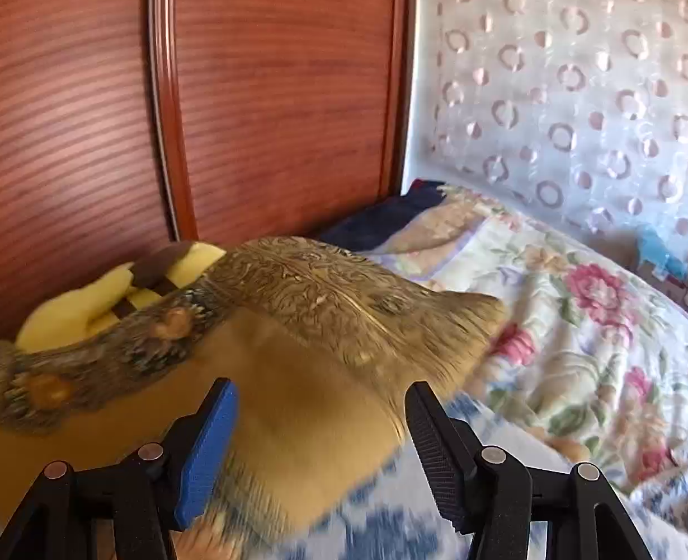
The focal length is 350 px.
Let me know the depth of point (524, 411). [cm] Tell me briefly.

From where the picture was taken, point (524, 411) is about 48.1 centimetres away.

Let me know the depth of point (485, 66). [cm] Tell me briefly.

Point (485, 66) is at a depth of 144.5 centimetres.

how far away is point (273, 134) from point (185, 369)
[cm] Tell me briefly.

A string stretched from point (185, 369) to point (273, 134) would measure 64.6 centimetres.

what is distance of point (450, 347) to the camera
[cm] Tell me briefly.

Point (450, 347) is at a depth of 17.9 centimetres.

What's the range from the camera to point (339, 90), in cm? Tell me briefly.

Point (339, 90) lies at roughly 77.3 centimetres from the camera.

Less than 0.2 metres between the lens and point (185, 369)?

yes

